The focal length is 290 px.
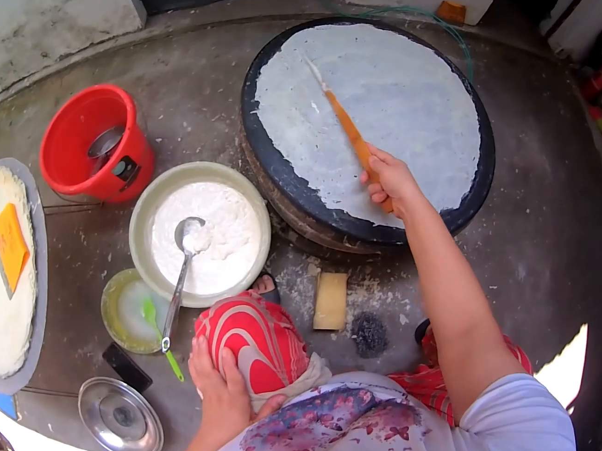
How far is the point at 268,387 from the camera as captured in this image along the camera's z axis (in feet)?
1.07

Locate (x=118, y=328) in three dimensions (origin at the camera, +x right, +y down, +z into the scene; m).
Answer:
(-0.482, 0.290, 0.617)

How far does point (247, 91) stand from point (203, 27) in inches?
26.78

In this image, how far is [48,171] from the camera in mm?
508

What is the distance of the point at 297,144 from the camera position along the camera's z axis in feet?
1.65

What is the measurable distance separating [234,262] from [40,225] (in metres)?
0.46

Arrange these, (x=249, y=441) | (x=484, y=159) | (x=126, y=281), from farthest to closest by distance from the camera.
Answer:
(x=126, y=281) > (x=484, y=159) > (x=249, y=441)

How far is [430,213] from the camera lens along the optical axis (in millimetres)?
369

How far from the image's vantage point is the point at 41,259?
37.0 centimetres

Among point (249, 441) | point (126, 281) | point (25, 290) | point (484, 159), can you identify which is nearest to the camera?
point (249, 441)

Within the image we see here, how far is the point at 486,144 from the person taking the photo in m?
0.56

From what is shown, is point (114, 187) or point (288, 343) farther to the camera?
point (114, 187)

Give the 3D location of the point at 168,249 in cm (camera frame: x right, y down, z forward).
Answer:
(-33.7, 6.5, 67.7)

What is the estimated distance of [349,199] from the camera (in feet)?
1.62

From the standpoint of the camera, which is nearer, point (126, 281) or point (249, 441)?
point (249, 441)

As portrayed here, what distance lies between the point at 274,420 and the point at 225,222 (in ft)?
1.66

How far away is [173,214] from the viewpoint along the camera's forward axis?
68.4 centimetres

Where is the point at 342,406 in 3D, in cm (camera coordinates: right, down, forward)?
(5.7, 22.9, 30.5)

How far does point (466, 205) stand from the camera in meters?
0.52

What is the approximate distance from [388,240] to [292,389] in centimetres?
29.4

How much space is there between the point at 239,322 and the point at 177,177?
452 millimetres

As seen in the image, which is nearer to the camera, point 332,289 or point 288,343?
point 288,343

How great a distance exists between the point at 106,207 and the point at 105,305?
30.9 cm
